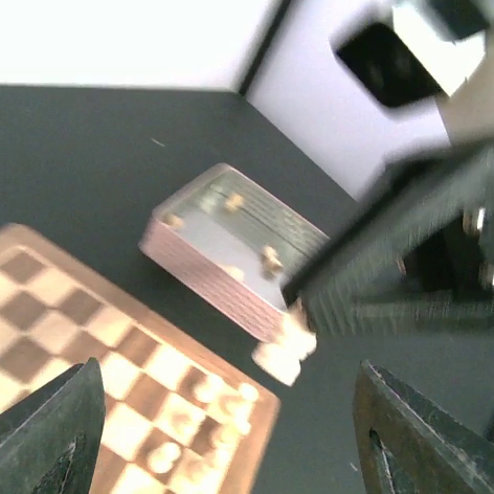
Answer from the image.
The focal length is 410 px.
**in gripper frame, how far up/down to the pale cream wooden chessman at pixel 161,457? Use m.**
The gripper's vertical error to the pale cream wooden chessman at pixel 161,457, expressed in its own frame, is 0.182m down.

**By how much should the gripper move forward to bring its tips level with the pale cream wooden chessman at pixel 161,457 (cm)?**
It's 11.7cm.

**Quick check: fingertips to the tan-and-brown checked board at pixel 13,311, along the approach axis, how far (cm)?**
Around 18.4cm forward.

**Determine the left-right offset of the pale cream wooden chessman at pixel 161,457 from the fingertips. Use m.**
0.048m to the left.

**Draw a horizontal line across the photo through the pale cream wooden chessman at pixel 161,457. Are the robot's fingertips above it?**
Yes.

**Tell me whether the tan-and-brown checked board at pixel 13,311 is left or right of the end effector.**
Left, as far as I can tell.

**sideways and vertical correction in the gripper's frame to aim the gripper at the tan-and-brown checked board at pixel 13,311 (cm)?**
Move the gripper 16.7cm to the left and 10.8cm down.

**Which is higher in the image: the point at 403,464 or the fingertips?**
In the image, the fingertips appear higher than the point at 403,464.

